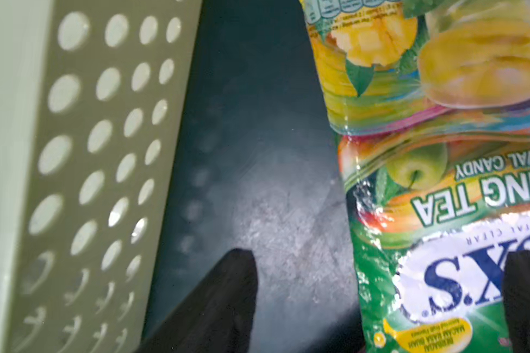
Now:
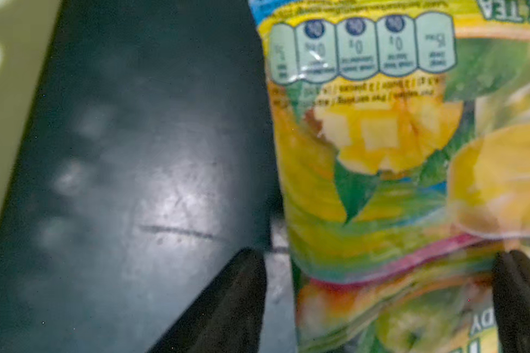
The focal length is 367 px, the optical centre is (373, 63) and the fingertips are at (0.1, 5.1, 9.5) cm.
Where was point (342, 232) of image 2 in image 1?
[356, 103]
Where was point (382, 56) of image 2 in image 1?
out of view
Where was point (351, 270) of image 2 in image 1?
[364, 127]
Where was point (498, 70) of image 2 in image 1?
out of view
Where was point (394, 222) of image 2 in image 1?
[388, 97]
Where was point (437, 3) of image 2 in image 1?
out of view
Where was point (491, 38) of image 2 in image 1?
out of view
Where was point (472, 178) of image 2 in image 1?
[433, 66]
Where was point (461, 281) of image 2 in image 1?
[443, 140]
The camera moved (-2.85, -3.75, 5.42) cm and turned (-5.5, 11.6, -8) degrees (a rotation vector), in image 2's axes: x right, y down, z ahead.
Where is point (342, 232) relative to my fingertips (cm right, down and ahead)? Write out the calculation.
Same point in image 1: (356, 103)
Lens distortion: small
Corrected for the turn = (356, 103) rotated by (5.5, -11.6, 8) degrees = (277, 60)
Parallax in y = 60 - 232 = -172 px
Pixels from centre = 60 - 63 = -3 px
Depth = (focal length × move down - pixels from centre × move ahead) / parallax = (367 × (-3.75) - (-3) × 5.42) / (-172) = (-1376.25 - (-16.26)) / (-172) = -1359.99 / (-172) = 7.9 cm
Right of the camera ≈ -0.7 cm
Down from the camera ≈ 3.4 cm
Offset = (right, down, depth) - fingertips = (-0.7, 3.4, 7.9) - (0.1, 5.1, 9.5) = (-0.8, -1.7, -1.6) cm
Would closing now pinch that exact spot? no
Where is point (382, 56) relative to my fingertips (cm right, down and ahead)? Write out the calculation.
Same point in image 1: out of view, so can't triangulate
Depth ≈ 8.0 cm
Right of the camera = (x - centre x) × depth / focal length = (382 - 373) × 8.0 / 367 = 0.2 cm
Down from the camera = (y - centre y) × depth / focal length = (56 - 63) × 8.0 / 367 = -0.2 cm
Offset = (right, down, depth) - fingertips = (0.2, -0.2, 8.0) - (0.1, 5.1, 9.5) = (0.1, -5.3, -1.5) cm
Would closing now pinch that exact spot? no
